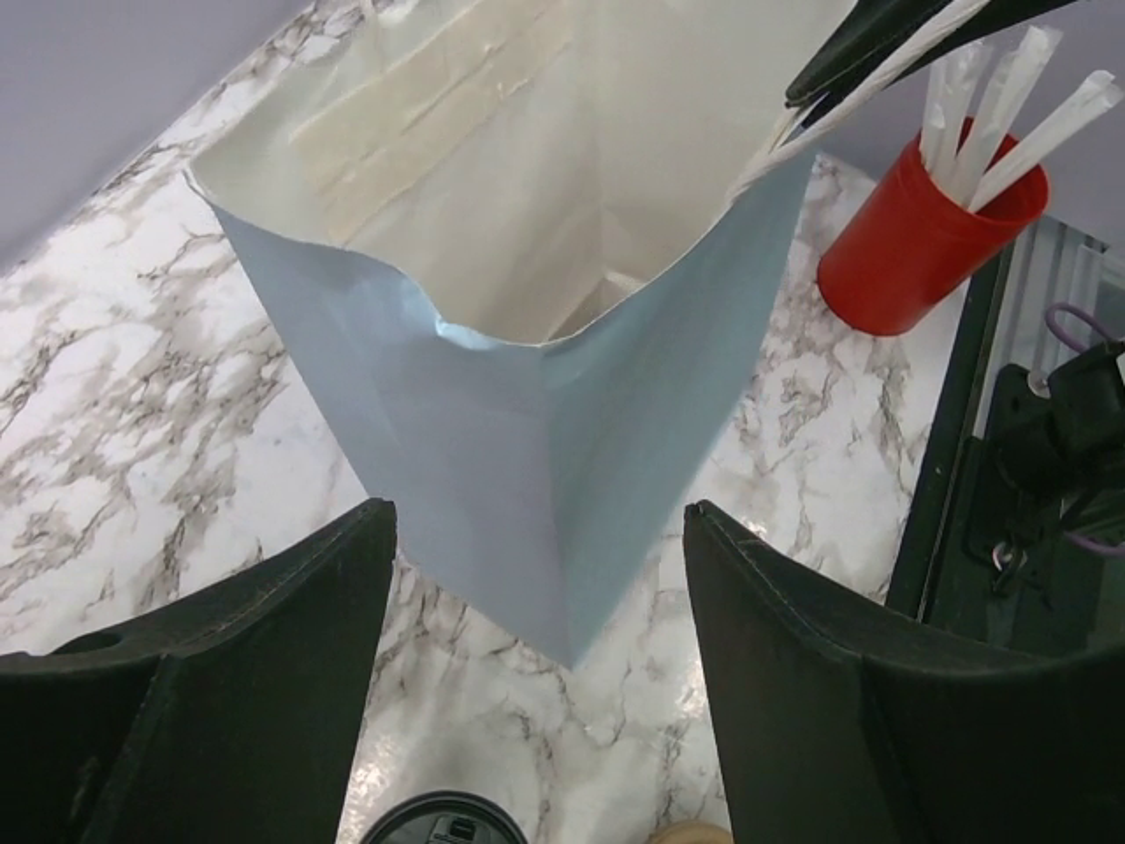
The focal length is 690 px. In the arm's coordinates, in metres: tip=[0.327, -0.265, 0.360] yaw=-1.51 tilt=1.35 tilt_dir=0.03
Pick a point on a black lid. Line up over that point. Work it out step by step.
Black lid: at (443, 816)
Going straight down, the gripper lands at: (485, 693)
Offset right in the image: about -0.020 m
Offset up in the image: about -0.067 m
Image right, in the arm's axes = (cos(yaw), sin(yaw)) = (cos(-1.51), sin(-1.51)) = (0.061, -0.998)
Image up, in the arm's axes = (-sin(yaw), cos(yaw)) = (0.998, 0.061)
Move = offset right * image right + offset up * image up = -0.020 * (0.061, -0.998) + (-0.067) * (0.998, 0.061) = (-0.068, 0.016) m
New position = tip + move = (0.327, -0.265) + (-0.068, 0.016) = (0.259, -0.249) m
Length of the move = sqrt((-0.068)^2 + 0.016^2) = 0.070 m
Lined up before moving (within 0.02 m)? 0.070 >= 0.02, so no
